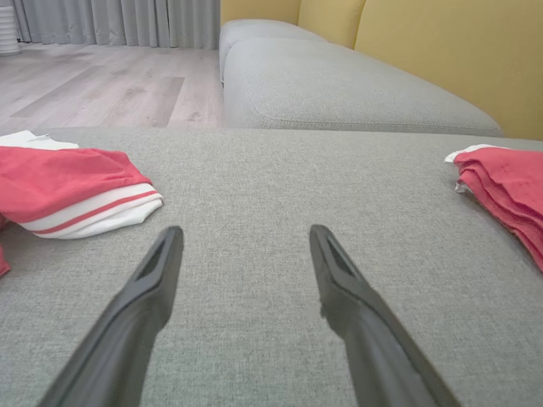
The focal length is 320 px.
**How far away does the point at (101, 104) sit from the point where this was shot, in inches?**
Roughly 64.0 inches from the viewpoint.

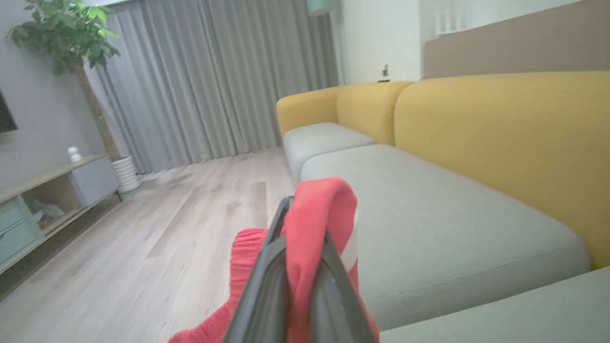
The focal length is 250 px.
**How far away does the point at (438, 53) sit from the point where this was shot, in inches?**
Roughly 60.4 inches from the viewpoint.

